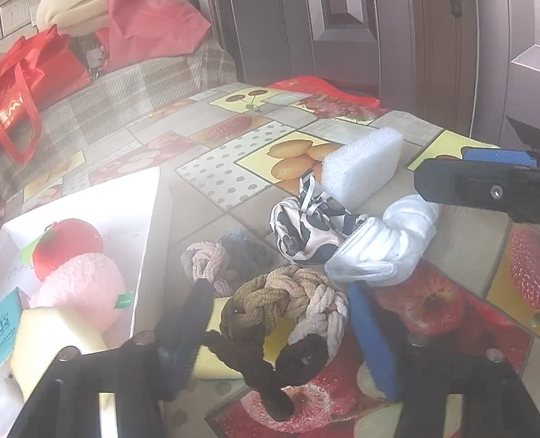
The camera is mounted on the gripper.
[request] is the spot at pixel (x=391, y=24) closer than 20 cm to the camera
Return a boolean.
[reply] False
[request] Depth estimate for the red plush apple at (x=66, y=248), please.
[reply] About 16.9 cm.
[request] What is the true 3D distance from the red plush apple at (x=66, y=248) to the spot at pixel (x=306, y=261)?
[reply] About 17.6 cm.
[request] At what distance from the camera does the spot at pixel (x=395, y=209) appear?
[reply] About 17.1 cm.
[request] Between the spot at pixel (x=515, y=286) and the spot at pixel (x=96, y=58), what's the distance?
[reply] About 97.8 cm.
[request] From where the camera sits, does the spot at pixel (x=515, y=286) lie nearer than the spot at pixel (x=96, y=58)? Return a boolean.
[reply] True
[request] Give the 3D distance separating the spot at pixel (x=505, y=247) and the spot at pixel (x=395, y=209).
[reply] About 10.3 cm.
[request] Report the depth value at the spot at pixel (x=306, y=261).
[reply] About 16.3 cm.
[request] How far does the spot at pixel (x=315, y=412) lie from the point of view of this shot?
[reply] About 10.9 cm.
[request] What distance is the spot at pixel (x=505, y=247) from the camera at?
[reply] About 15.6 cm.
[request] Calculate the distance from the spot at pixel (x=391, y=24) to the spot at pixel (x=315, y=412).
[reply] About 69.1 cm.
